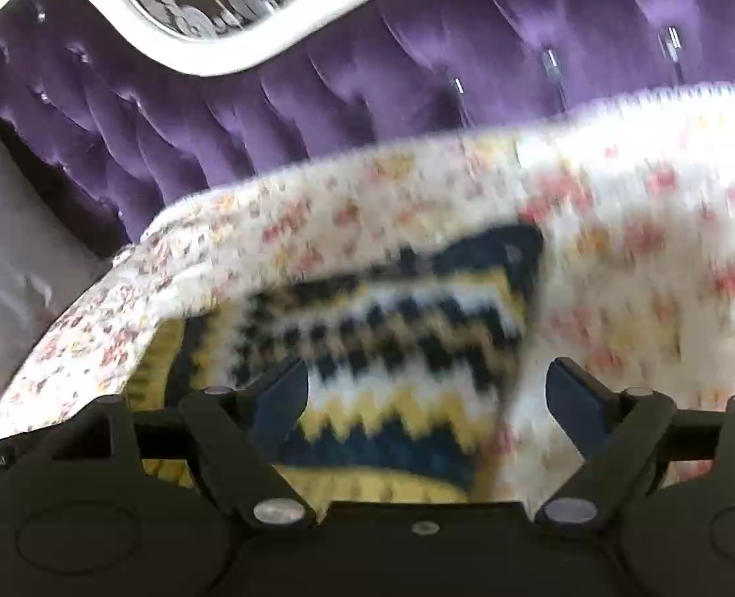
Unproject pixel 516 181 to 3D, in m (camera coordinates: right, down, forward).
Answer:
(0.096, -0.076, 0.302)

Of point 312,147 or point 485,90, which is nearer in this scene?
point 485,90

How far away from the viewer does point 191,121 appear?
1.865 ft

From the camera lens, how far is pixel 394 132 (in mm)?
433

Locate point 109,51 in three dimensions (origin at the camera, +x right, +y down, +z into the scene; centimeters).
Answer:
(-37.4, -33.0, 55.9)

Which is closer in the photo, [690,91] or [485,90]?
[690,91]

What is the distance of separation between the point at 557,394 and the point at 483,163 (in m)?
0.255

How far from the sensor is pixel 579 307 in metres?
0.207

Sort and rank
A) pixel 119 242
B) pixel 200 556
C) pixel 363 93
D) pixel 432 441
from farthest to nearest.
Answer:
pixel 119 242 > pixel 363 93 > pixel 432 441 > pixel 200 556

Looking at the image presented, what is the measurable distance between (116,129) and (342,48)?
0.394m

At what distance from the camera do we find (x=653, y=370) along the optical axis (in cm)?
16.6

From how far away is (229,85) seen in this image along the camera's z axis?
523 millimetres

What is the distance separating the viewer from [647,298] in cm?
18.9

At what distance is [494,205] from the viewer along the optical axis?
29.6 cm

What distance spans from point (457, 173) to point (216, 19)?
1.268ft

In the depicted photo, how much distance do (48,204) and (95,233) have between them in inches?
3.63

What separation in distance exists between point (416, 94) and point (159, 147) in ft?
1.287

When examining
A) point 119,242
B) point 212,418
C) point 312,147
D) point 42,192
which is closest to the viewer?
point 212,418

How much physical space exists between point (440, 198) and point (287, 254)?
0.428 feet

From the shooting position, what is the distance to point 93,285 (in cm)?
62.3

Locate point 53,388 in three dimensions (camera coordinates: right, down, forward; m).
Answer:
(-0.343, 0.103, 0.451)

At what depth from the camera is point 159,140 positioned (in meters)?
0.603

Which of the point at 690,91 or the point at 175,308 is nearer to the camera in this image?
the point at 690,91
